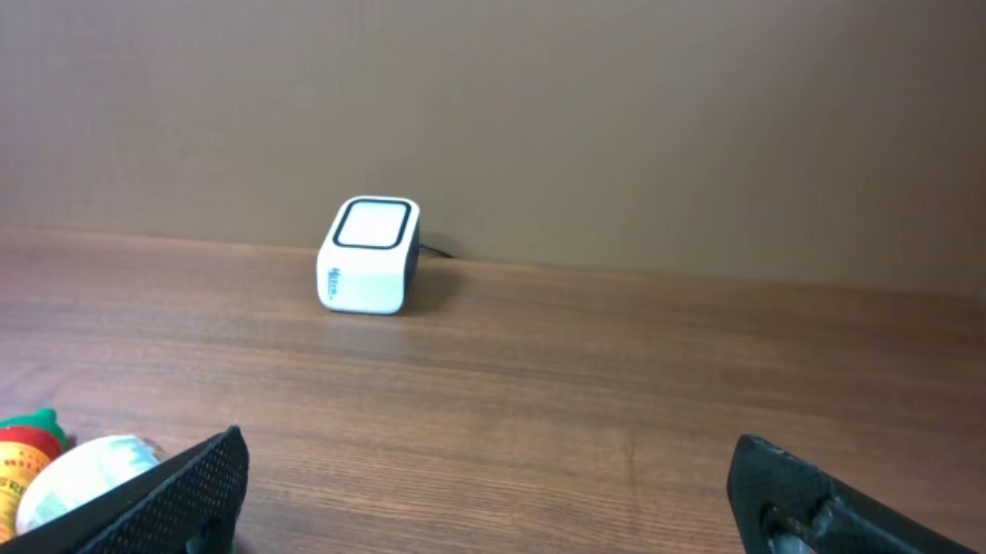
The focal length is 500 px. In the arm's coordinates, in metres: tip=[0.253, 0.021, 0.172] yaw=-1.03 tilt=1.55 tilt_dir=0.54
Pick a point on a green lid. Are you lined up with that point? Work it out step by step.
Green lid: at (42, 417)
Spot straight below the gripper: below the image
Gap right in the image ≈ -0.277 m
Gap up in the image ≈ 0.171 m
Image right, in the arm's axes = (cos(yaw), sin(yaw)) = (cos(-1.03), sin(-1.03)) = (0.515, -0.857)
Image up, in the arm's axes = (-sin(yaw), cos(yaw)) = (0.857, 0.515)
Move = gap right × image right + gap up × image up = -0.277 × (0.515, -0.857) + 0.171 × (0.857, 0.515) = (0.004, 0.325) m
Goal = tip + move = (0.253, 0.021) + (0.004, 0.325) = (0.257, 0.346) m
Distance to move = √(0.004² + 0.325²) = 0.325 m
Lined up (within 0.02 m)? 0.325 ≥ 0.02, so no
